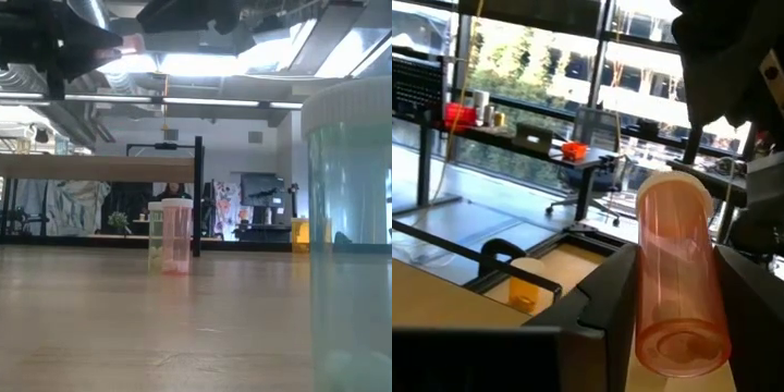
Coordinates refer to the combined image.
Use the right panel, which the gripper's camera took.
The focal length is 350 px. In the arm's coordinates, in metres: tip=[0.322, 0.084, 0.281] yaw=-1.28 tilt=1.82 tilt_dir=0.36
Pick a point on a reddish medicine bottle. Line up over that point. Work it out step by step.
Reddish medicine bottle: pixel (677, 271)
Spot straight below the gripper: (673, 261)
Error right in the picture ≈ -0.001 m
Error up in the picture ≈ -0.013 m
Picture right, in the arm's axes = (cos(yaw), sin(yaw)) = (cos(-1.28), sin(-1.28)) = (0.287, -0.958)
Picture up, in the arm's axes = (-sin(yaw), cos(yaw)) = (0.958, 0.287)
Move = error right * picture right + error up * picture up = -0.001 * (0.287, -0.958) + (-0.013) * (0.958, 0.287) = (-0.013, -0.003) m
Goal = tip + move = (0.322, 0.084) + (-0.013, -0.003) = (0.309, 0.081) m
Length of the move = sqrt((-0.013)^2 + (-0.003)^2) = 0.013 m
Already lined up (within 0.02 m)? 0.013 < 0.02, so yes
